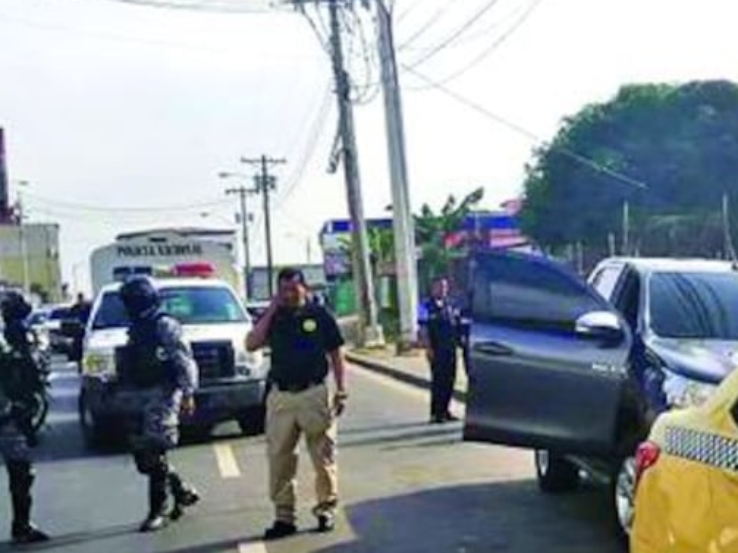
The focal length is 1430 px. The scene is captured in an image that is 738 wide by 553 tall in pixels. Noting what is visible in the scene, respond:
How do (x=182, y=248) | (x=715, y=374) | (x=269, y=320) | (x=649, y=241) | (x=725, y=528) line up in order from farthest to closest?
1. (x=649, y=241)
2. (x=182, y=248)
3. (x=269, y=320)
4. (x=715, y=374)
5. (x=725, y=528)

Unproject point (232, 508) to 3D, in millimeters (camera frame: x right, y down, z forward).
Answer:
(-1022, 1754, 10969)

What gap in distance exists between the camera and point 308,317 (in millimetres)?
9644

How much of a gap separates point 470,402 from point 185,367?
206cm

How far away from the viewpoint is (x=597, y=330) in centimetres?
880

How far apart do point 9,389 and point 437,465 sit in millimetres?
4613

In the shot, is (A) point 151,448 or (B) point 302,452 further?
(B) point 302,452

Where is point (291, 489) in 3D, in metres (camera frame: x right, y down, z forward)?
(-0.52, 1.43, 9.72)

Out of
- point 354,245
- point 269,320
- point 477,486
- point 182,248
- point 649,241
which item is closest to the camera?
point 269,320

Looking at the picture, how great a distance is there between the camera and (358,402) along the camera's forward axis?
21391 mm

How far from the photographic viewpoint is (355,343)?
43476 millimetres

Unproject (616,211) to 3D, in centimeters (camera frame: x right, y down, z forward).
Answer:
(1084, -284, 6216)

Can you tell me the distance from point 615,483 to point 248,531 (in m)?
2.57

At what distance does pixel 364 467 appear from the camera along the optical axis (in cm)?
1326

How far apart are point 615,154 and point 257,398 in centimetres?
4829

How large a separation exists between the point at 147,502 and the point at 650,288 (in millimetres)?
4469

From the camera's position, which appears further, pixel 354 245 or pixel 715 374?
pixel 354 245

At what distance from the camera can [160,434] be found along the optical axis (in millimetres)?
10227

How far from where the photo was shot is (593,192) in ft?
207

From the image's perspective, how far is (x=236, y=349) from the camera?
52.6ft

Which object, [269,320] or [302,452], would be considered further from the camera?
[302,452]

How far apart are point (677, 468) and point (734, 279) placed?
4.67 meters

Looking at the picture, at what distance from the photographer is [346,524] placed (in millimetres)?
10027
